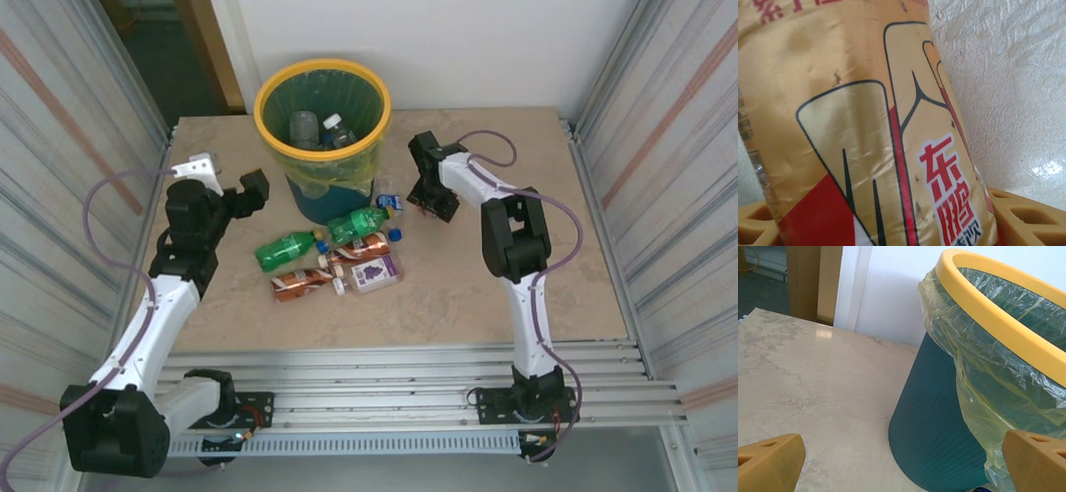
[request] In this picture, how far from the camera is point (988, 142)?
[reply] 9.2 cm
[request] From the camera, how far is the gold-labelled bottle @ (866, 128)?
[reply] 4.8 cm
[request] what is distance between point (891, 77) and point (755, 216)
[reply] 6.2 cm
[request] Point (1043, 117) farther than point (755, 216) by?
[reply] 2.2 cm
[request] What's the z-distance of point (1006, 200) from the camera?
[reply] 7.4 cm
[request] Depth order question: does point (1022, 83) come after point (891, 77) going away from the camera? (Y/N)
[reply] Y
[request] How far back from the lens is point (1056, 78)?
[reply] 8.2 cm
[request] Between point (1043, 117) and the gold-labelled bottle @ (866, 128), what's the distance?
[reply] 7.9 cm
